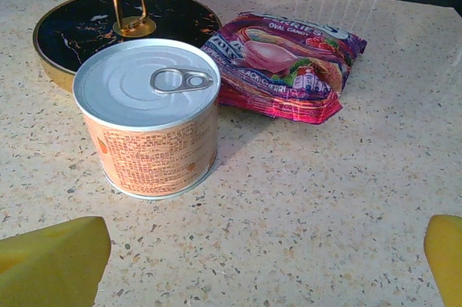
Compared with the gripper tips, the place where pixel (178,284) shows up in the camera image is lower.
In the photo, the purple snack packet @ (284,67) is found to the right of the gripper.
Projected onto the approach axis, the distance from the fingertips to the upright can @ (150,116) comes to 0.067 meters.
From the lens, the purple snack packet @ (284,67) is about 0.240 meters away.
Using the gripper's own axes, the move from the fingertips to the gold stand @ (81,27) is 0.155 meters left, 0.021 meters up and 0.205 meters forward.
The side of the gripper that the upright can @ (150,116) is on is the left.
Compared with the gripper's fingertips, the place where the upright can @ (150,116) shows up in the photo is higher.
